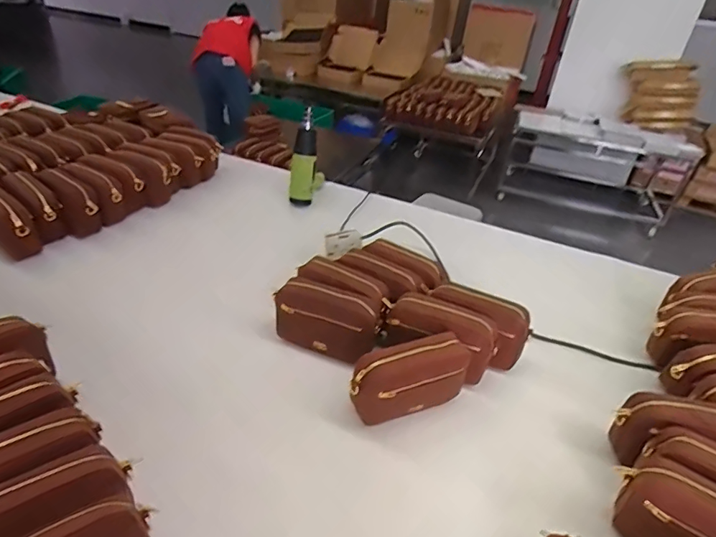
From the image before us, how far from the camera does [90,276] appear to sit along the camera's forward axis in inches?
43.38

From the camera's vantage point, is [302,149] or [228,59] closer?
[302,149]

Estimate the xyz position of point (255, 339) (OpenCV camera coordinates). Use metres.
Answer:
(-0.197, 0.136, 0.885)

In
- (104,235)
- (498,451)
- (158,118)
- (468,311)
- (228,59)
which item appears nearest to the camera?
(498,451)

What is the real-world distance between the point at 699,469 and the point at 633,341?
0.482m

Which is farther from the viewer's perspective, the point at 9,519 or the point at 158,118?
the point at 158,118

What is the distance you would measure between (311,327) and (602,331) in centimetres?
69.8

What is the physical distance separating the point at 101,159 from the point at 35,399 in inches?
30.62

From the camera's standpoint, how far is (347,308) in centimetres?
82.8

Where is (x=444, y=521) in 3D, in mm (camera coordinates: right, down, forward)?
(125, 366, 668)

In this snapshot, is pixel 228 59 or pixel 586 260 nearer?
pixel 586 260

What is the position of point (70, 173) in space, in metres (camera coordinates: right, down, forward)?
(-0.679, -0.225, 1.092)

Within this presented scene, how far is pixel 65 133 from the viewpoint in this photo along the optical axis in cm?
136.2

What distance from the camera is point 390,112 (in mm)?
2659

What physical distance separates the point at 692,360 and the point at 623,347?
0.881 ft

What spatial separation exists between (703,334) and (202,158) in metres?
1.287

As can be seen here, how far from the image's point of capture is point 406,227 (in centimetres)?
111.3

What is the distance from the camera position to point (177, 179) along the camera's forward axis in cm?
134.2

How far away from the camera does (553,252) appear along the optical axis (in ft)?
3.759

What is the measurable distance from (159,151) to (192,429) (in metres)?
0.809

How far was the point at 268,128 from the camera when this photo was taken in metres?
2.231

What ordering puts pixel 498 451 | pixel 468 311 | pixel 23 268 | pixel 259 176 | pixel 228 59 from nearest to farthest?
pixel 498 451 < pixel 468 311 < pixel 23 268 < pixel 259 176 < pixel 228 59

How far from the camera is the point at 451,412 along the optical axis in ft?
2.521
